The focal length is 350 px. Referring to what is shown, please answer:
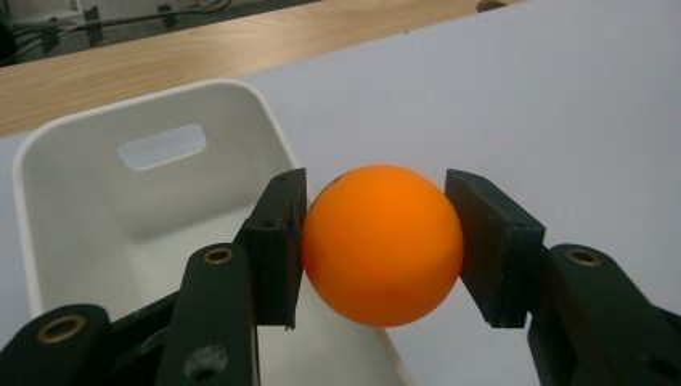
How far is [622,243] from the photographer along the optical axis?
254mm

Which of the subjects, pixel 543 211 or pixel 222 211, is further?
pixel 543 211

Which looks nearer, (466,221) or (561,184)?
(466,221)

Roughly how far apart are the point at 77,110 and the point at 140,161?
98 millimetres

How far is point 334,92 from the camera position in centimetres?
30.3

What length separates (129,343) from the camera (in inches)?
2.54

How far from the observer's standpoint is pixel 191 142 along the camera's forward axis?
264 millimetres

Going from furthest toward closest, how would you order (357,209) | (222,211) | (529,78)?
(529,78)
(222,211)
(357,209)

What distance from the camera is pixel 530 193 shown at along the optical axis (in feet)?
0.880

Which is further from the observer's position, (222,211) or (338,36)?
(338,36)

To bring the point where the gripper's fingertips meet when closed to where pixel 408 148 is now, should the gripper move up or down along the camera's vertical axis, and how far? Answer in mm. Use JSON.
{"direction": "up", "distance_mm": 38}

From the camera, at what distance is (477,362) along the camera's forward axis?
0.205 m

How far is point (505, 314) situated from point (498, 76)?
311 mm

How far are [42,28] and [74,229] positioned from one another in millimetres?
1684

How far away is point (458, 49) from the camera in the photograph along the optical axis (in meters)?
0.347

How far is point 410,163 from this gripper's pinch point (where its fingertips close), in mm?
169

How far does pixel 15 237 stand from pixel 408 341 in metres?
0.253

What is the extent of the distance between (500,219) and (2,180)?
30.7 cm

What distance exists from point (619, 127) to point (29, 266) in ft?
1.362

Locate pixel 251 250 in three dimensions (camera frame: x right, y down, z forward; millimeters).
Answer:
(-19, 12, 76)

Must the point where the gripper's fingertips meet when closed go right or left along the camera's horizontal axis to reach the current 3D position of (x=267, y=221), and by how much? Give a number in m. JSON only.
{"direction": "left", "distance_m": 0.026}

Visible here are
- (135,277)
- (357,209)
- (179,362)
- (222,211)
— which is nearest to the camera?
(179,362)

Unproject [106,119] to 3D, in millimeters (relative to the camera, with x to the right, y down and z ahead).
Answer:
(-102, -32, 151)

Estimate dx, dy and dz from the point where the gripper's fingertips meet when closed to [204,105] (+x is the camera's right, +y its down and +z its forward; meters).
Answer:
(-0.075, -0.044, 0.056)

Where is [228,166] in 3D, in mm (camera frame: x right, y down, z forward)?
(-66, -16, 204)

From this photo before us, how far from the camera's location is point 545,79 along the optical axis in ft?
1.103

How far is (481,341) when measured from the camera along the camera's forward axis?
21.1 cm
